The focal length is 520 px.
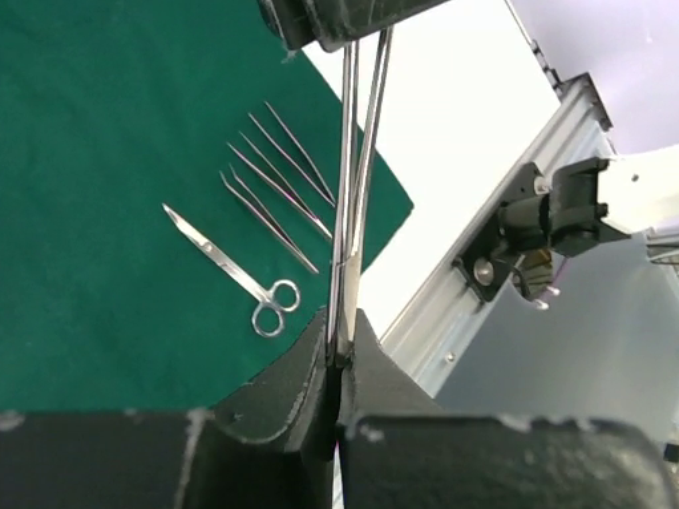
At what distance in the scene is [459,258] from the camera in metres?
0.561

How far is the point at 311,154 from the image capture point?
475 mm

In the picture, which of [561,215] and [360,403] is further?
[561,215]

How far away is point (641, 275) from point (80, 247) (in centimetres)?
77.5

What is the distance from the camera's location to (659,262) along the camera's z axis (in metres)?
0.822

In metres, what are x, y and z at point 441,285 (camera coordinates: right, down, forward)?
(0.109, 0.032, 0.552)

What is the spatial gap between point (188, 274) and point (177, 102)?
0.134 metres

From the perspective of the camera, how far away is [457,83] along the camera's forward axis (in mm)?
605

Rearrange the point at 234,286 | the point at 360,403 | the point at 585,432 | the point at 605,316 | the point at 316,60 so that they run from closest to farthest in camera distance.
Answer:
the point at 585,432 < the point at 360,403 < the point at 234,286 < the point at 316,60 < the point at 605,316

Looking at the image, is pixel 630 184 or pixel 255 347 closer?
pixel 255 347

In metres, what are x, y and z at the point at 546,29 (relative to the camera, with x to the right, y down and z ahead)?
(0.305, -0.330, 0.751)

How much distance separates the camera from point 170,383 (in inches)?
15.10

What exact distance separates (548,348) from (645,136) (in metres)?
0.374

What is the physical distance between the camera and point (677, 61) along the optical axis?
2.197 feet

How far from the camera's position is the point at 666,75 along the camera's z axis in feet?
2.255

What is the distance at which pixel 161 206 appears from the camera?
1.299 feet

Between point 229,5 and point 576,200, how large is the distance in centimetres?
36.8

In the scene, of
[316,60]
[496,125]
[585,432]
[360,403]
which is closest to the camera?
[585,432]

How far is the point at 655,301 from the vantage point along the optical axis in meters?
0.806

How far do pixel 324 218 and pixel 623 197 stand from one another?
10.75 inches

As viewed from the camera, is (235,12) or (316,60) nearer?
(235,12)

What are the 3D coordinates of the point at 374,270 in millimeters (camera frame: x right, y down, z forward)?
(33, 15, 501)

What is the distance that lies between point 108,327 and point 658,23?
73.2 cm
